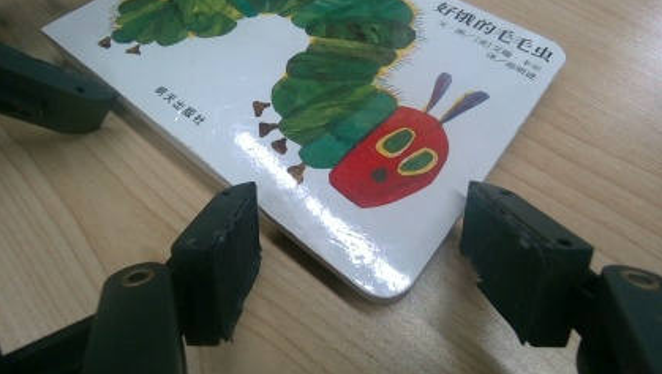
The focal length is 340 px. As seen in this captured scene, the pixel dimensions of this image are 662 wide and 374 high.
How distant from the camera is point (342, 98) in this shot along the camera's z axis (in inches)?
4.38

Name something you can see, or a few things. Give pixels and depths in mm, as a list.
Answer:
- book (329, 131): 103 mm

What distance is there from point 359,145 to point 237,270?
4.9 cm

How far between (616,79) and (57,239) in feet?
0.719

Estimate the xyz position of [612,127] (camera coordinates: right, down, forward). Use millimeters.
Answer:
(106, -23, 129)

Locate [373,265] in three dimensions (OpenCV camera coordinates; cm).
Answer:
(1.1, 1.9, 8.5)

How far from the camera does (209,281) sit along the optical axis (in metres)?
0.063

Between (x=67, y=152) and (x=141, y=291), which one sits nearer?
(x=141, y=291)

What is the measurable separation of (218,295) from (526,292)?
0.059m

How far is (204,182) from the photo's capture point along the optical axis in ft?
0.390

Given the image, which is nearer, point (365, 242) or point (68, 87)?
point (365, 242)

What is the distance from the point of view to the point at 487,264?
0.260ft

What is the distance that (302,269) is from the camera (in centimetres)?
10.4

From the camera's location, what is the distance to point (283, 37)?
13.2 cm

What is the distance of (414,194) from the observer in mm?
93

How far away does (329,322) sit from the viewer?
0.316 feet
